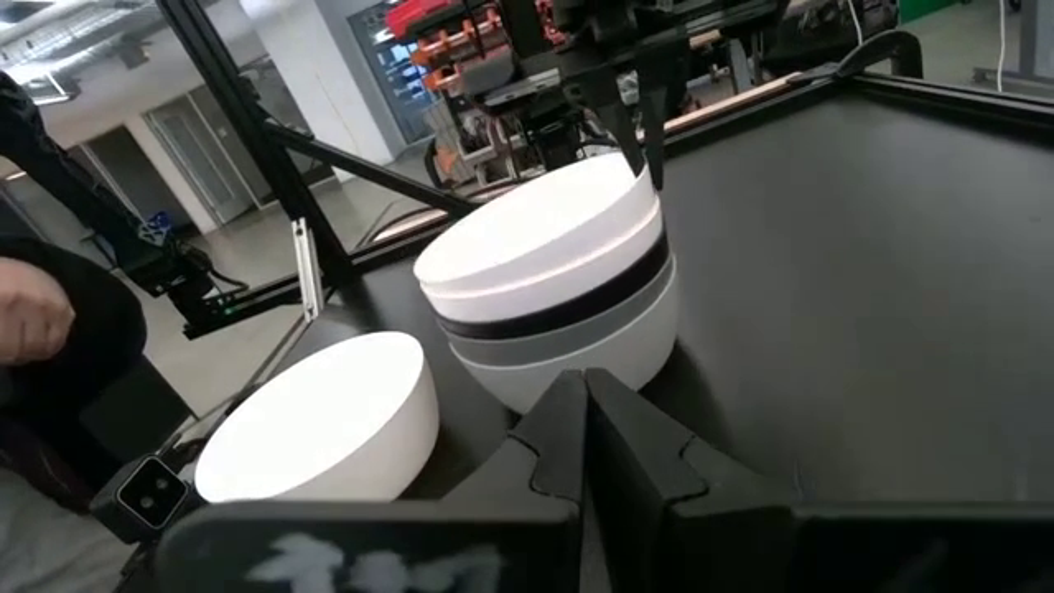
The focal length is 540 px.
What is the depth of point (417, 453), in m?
0.325
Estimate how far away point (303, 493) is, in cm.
27.9
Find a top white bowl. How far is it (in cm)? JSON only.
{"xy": [562, 196], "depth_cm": 34.3}
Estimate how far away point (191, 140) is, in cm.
464.0
